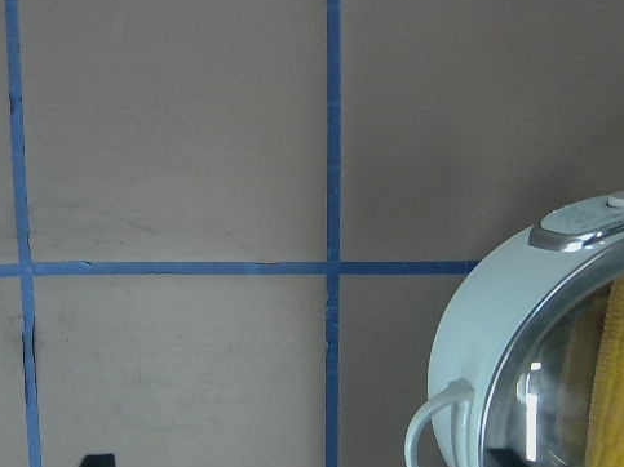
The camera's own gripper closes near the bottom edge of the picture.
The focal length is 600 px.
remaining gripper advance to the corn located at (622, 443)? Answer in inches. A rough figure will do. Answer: Roughly 8 inches.
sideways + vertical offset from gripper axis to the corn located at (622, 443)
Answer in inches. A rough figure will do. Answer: Move the gripper 8 inches right and 3 inches down.
